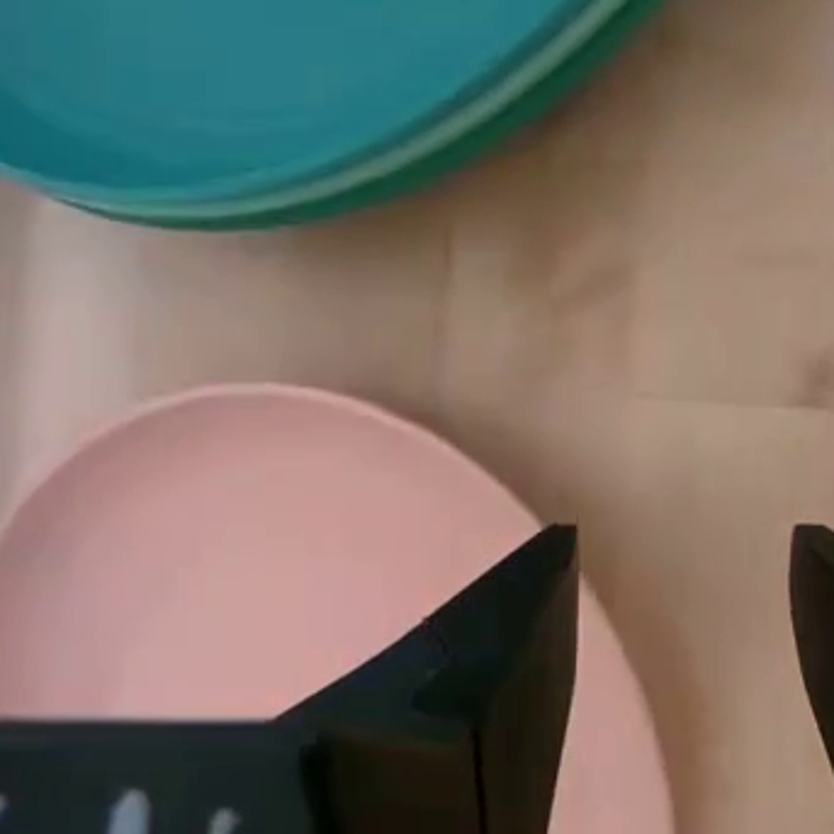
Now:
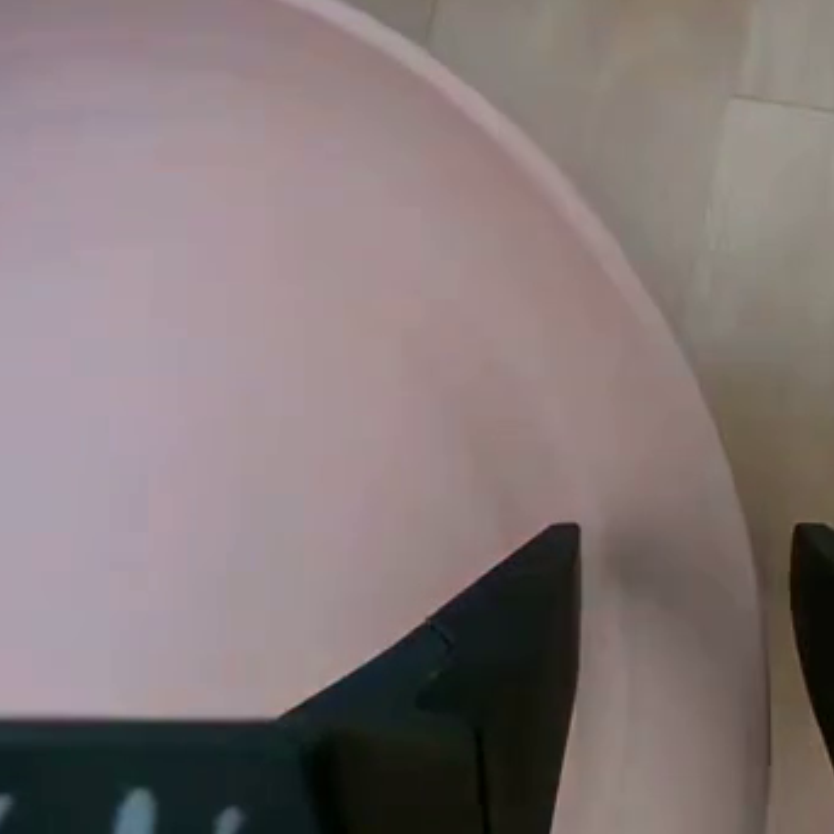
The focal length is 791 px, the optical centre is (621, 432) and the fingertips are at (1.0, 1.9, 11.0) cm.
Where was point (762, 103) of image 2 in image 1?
[648, 398]
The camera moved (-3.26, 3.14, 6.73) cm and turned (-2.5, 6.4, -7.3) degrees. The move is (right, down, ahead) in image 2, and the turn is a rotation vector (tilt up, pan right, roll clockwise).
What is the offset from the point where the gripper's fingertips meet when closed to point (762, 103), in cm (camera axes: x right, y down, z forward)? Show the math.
Same point in image 1: (648, 398)
Lens distortion: small
Without the rotation = (648, 398) rotated by (2.5, -6.4, 7.3) degrees = (566, 361)
Disparity in y = 361 − 103 = 258 px
Pixels from centre = 361 − 432 = -71 px
Depth = (focal length × move down − pixels from centre × move ahead) ÷ disparity = (791 × 3.14 − (-71) × 6.73) ÷ 258 = (2483.74 − (-477.83)) ÷ 258 = 2961.57 ÷ 258 = 11.5 cm
Right of the camera = (x − centre x) × depth ÷ focal length = (762 − 621) × 11.5 ÷ 791 = 2.0 cm
Down from the camera = (y − centre y) × depth ÷ focal length = (103 − 432) × 11.5 ÷ 791 = -4.8 cm
From the fingertips = (right, down, depth) − fingertips = (2.0, -4.8, 11.5) − (1.0, 1.9, 11.0) = (1.0, -6.7, 0.5) cm
Between the fingers? no
